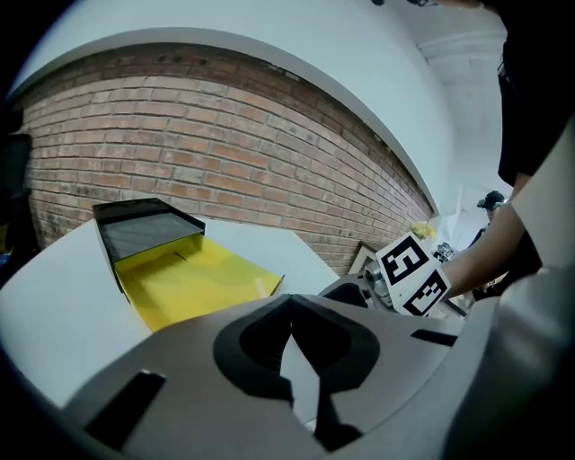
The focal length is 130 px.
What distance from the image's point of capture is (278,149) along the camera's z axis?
0.517 meters

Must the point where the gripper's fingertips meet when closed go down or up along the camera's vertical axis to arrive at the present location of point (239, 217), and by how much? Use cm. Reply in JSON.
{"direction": "up", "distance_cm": 10.4}

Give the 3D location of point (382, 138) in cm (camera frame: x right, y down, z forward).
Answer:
(56.2, -54.6, 63.1)

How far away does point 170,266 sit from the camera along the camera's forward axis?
0.215m

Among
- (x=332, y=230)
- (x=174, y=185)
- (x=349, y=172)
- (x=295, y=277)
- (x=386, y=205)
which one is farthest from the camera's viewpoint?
(x=386, y=205)

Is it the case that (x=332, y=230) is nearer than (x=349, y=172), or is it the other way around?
(x=349, y=172)

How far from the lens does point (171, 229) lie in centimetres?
24.0

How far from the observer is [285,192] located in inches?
23.70

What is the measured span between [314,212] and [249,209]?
33.5cm

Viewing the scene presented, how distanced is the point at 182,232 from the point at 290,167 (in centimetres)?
48.3

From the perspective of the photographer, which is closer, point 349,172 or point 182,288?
point 182,288

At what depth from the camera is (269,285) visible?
246 mm

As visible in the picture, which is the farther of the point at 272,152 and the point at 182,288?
the point at 272,152

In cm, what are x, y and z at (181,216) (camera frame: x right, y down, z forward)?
(-27.6, -3.3, 29.9)

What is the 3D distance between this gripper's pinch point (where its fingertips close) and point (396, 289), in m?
0.107

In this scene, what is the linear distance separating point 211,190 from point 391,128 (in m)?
0.939

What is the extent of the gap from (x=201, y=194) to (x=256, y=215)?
0.796 ft

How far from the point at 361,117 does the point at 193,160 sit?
79.7 cm

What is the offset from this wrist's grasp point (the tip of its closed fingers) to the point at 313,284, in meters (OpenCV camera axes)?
(0.055, 0.089, 0.225)

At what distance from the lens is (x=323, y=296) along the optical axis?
0.716 feet

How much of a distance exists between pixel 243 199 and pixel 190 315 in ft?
1.525

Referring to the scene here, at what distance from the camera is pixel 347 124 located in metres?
0.574

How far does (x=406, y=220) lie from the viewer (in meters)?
1.203

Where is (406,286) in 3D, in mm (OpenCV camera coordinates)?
(121, 58, 108)

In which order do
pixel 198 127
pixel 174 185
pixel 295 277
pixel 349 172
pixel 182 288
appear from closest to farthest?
pixel 182 288 < pixel 295 277 < pixel 198 127 < pixel 174 185 < pixel 349 172

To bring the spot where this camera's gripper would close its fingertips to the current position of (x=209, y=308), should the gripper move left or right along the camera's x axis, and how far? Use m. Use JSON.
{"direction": "left", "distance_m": 0.133}

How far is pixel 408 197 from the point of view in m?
1.060
